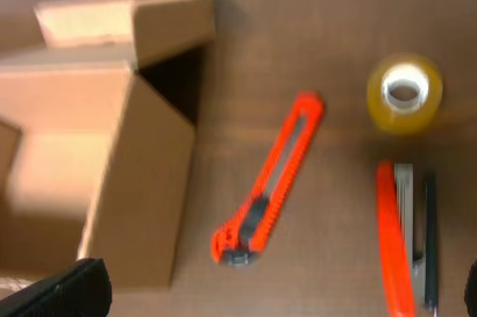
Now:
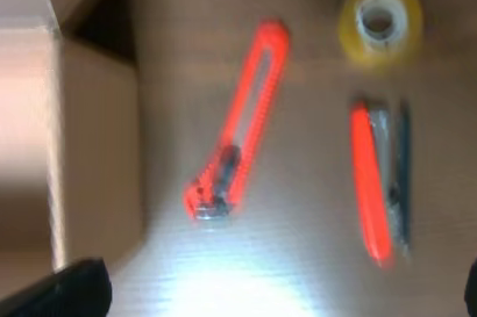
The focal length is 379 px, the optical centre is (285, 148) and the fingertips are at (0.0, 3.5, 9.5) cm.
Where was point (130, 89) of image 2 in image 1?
[187, 142]
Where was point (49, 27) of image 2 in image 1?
[130, 67]
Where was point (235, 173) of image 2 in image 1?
[262, 222]
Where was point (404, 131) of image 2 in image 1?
[430, 195]
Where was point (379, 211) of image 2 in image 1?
[402, 270]
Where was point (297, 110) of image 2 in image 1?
[326, 170]
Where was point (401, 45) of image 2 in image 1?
[424, 111]
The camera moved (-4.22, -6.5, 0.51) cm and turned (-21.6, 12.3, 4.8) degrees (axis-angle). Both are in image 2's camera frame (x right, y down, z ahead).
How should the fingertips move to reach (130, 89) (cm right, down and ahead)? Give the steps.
Match in image 1: (187, 142)
Lens distortion: small
Without the rotation = (187, 142) rotated by (21.6, -12.3, -4.8) degrees = (73, -3)
Disparity in y = -3 - 89 = -92 px
Pixels from centre = -3 - 148 = -151 px
Depth = (focal length * move down - pixels from centre * move ahead) / disparity = (379 * (-6.5) - (-151) * 0.51) / (-92) = (-2463.5 - (-77.01)) / (-92) = -2386.49 / (-92) = 25.9 cm
Right of the camera = (x - centre x) * depth / focal length = (130 - 285) * 25.9 / 379 = -10.6 cm
Down from the camera = (y - centre y) * depth / focal length = (89 - 148) * 25.9 / 379 = -4.0 cm
Offset = (right, down, depth) - fingertips = (-10.6, -4.0, 25.9) - (0.0, 3.5, 9.5) = (-10.6, -7.5, 16.4) cm
Between the fingers? no
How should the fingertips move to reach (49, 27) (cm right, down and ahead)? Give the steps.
Match in image 1: (130, 67)
Lens distortion: small
Without the rotation = (130, 67) rotated by (21.6, -12.3, -4.8) degrees = (-34, -107)
Disparity in y = -107 - 27 = -134 px
Pixels from centre = -107 - 148 = -255 px
Depth = (focal length * move down - pixels from centre * move ahead) / disparity = (379 * (-6.5) - (-255) * 0.51) / (-134) = (-2463.5 - (-130.05)) / (-134) = -2333.45 / (-134) = 17.4 cm
Right of the camera ≈ -11.0 cm
Down from the camera ≈ -5.6 cm
Offset = (right, down, depth) - fingertips = (-11.0, -5.6, 17.4) - (0.0, 3.5, 9.5) = (-11.0, -9.1, 7.9) cm
Between the fingers? no
